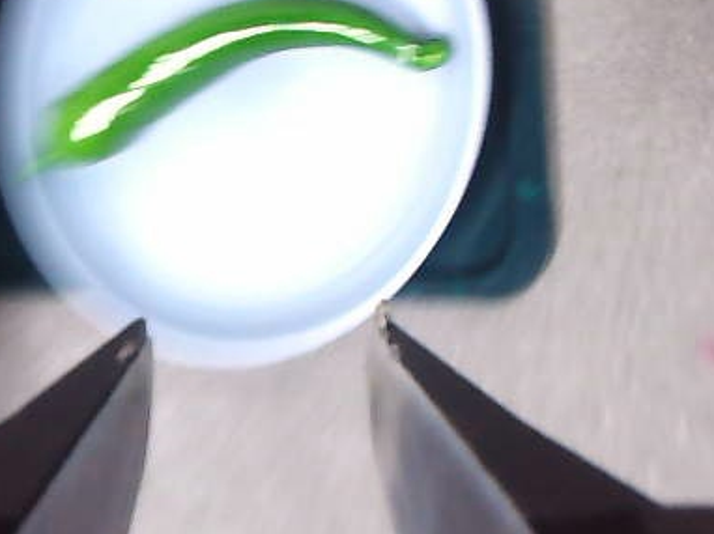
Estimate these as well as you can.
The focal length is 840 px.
For the fingers to line up with the plate seen at (290, 195), the hand should shift 1.0 cm right.
Along the tool axis, the black tray seen at (494, 247) sits beyond the tool tip by 15.3 cm.
In the gripper's forward direction, the gap from the tips to the plate seen at (290, 195) measures 18.8 cm.
The gripper's remaining advance to be level with the long glossy green pepper seen at (99, 116) is 20.4 cm.
Aligning the TCP with the long glossy green pepper seen at (99, 116) requires a shift to the left.
